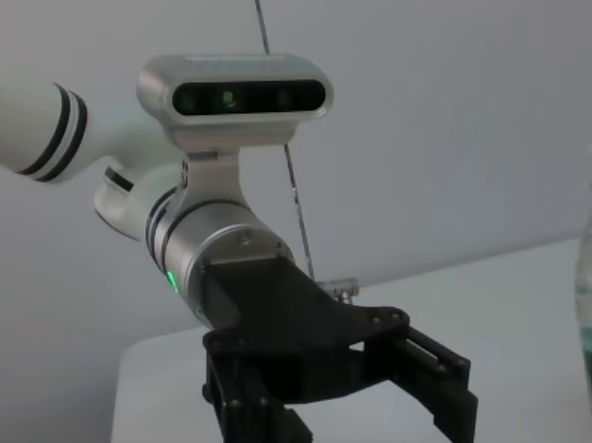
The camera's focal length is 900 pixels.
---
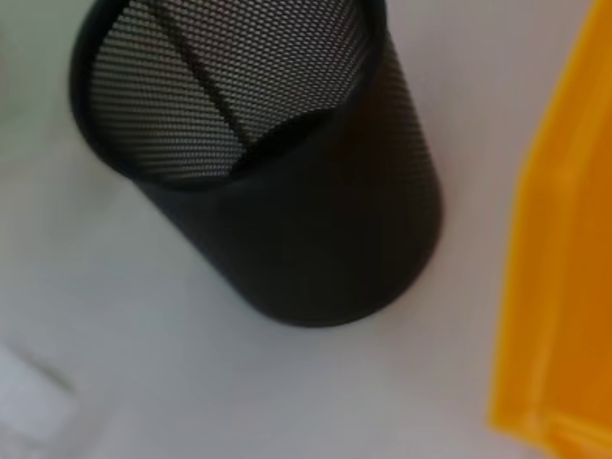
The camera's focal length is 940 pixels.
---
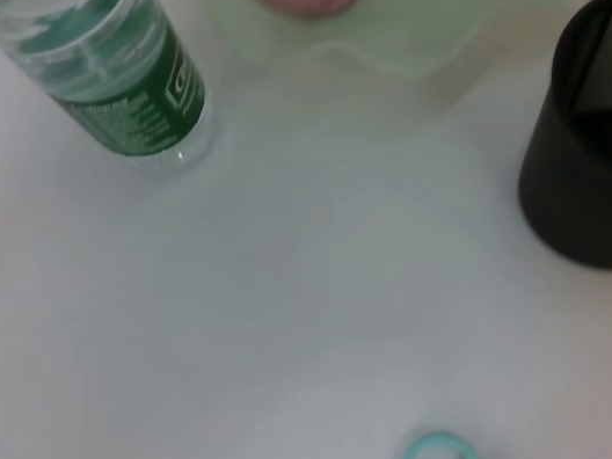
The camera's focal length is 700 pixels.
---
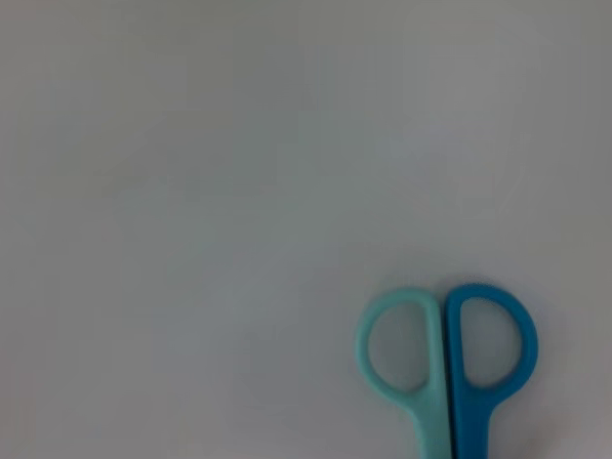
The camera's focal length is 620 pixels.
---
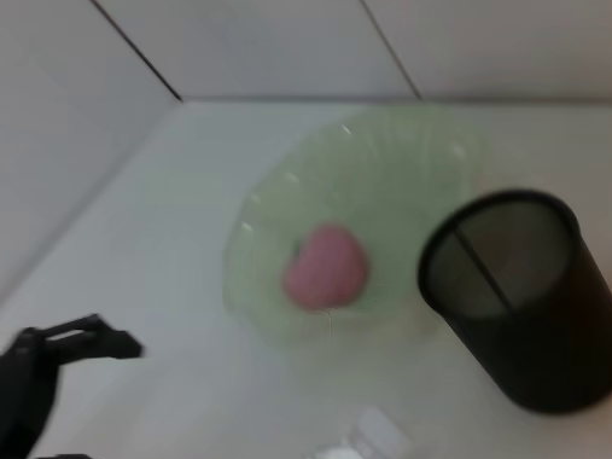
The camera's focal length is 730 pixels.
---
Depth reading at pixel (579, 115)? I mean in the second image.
Depth: 18.3 centimetres.

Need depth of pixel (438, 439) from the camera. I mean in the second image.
Maybe 27.7 centimetres.

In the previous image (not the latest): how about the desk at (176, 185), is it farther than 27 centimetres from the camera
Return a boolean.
false

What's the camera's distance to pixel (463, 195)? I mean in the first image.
It's roughly 92.5 centimetres from the lens.

